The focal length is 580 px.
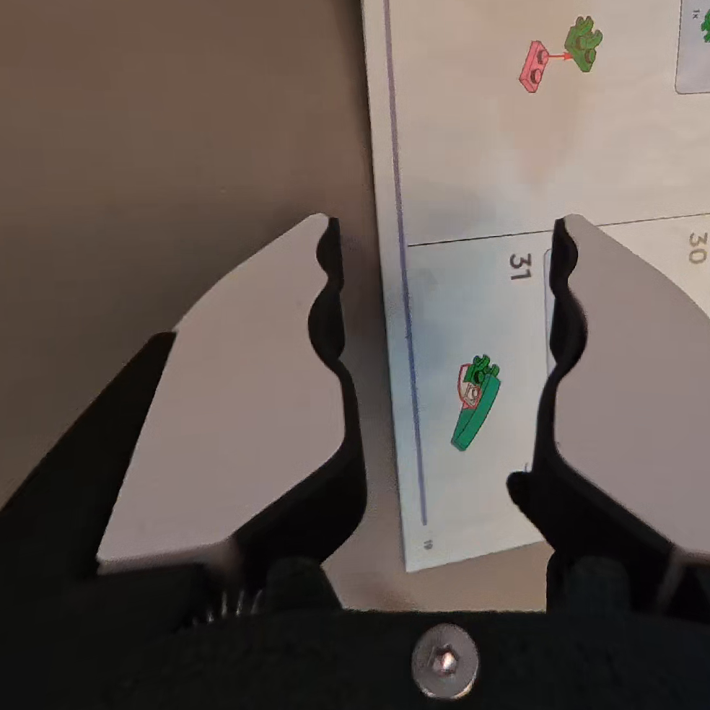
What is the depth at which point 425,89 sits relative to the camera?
13.7cm

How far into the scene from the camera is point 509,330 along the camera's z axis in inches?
6.37

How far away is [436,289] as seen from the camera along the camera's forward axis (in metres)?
0.16

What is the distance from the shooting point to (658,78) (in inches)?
5.52

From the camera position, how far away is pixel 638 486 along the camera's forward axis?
0.07 meters

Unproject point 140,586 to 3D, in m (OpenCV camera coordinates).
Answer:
(-0.020, 0.022, 0.069)

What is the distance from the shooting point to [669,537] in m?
0.06

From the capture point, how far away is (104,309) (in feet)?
0.49

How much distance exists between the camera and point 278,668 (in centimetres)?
5.7

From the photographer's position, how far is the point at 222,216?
145 millimetres
